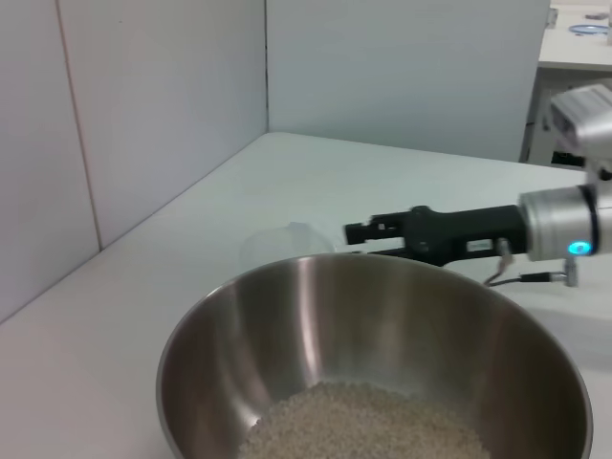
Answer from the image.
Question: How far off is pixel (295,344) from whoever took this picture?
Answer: 16.1in

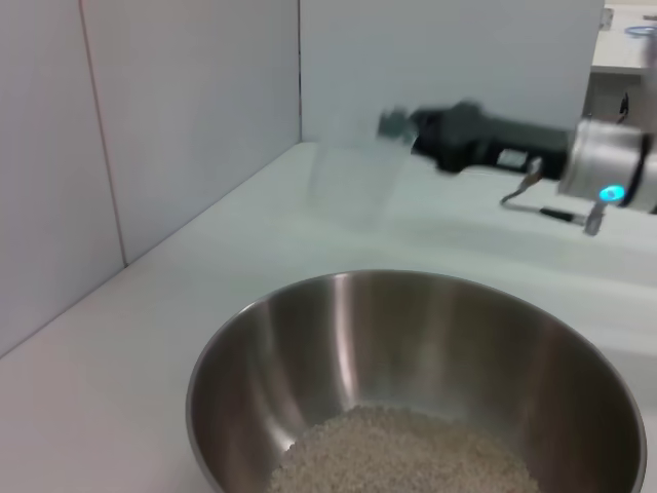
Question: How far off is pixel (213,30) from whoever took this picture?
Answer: 25.6in

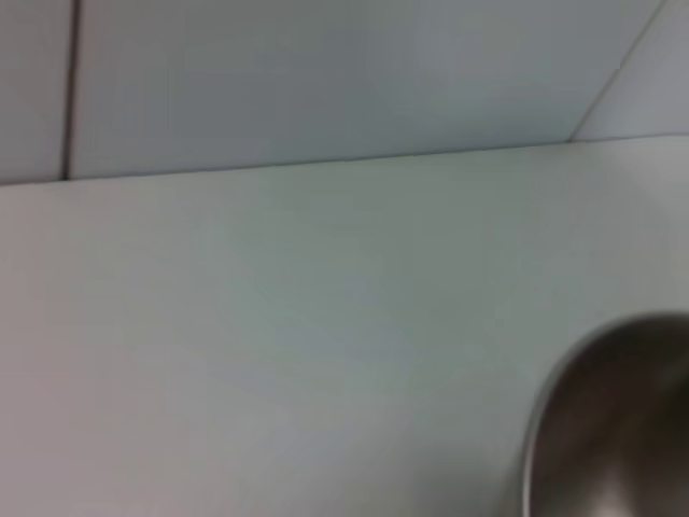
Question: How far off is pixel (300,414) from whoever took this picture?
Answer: 11.2in

